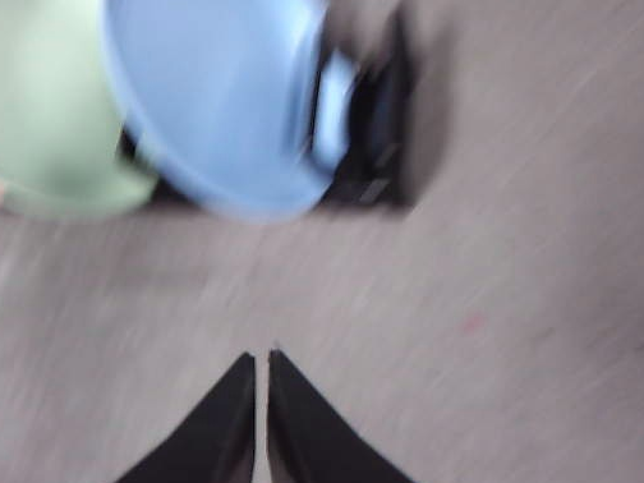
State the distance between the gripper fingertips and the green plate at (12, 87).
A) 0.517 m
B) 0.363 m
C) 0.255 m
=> B
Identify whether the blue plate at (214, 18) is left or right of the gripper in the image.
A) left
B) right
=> A
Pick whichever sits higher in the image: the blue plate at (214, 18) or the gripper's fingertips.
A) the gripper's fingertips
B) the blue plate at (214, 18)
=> B
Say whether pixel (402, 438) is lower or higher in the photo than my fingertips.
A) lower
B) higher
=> A
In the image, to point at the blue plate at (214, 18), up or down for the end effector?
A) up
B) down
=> A
